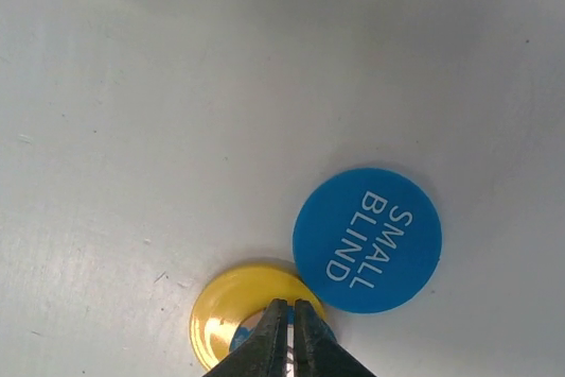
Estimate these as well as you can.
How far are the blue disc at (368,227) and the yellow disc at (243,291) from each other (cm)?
roughly 4.8 cm
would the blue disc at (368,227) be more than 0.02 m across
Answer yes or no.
Yes.
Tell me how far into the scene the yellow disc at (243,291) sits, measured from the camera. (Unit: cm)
16.0 cm, roughly.
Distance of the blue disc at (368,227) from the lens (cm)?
I'd say 15.2 cm.
